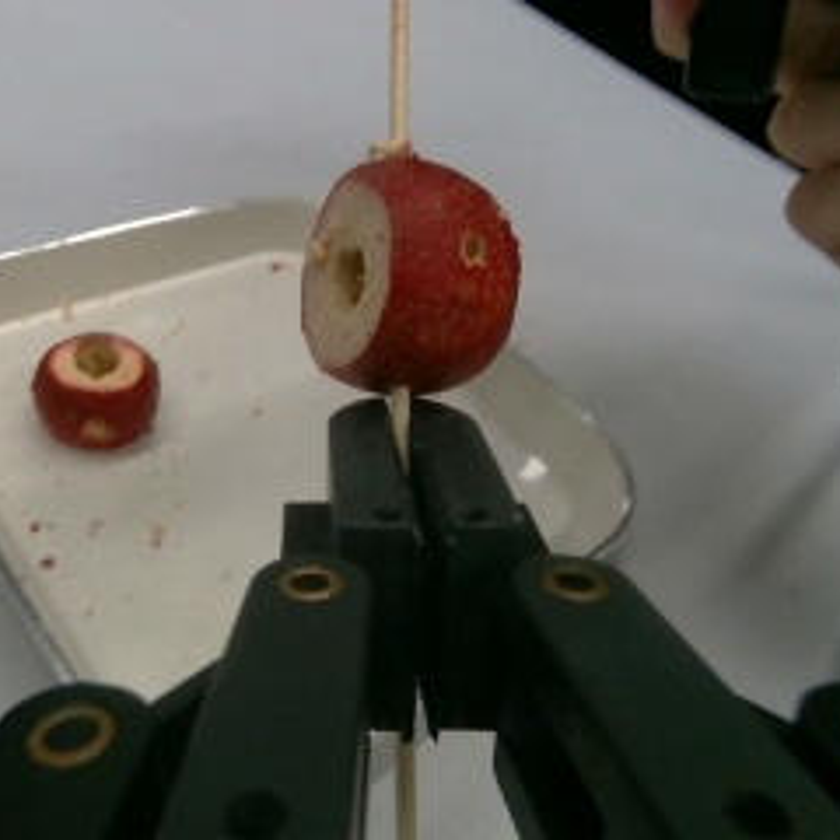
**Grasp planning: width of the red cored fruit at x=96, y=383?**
2.8 cm

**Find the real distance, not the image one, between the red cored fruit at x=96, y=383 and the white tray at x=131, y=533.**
3.5 cm

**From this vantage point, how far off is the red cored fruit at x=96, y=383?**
17.4 cm

